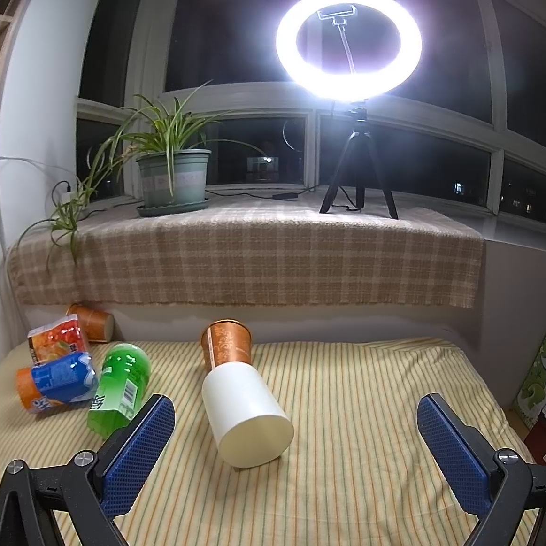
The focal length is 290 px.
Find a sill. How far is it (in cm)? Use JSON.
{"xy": [246, 254], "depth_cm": 41.6}
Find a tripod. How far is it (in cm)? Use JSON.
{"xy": [359, 144], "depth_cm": 42.8}
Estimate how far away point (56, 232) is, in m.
0.399
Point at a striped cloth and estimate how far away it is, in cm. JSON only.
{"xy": [349, 493], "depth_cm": 23.4}
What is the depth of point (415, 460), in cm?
26.0
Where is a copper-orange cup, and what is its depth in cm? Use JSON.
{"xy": [227, 342], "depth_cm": 35.6}
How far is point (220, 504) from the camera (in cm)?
22.0
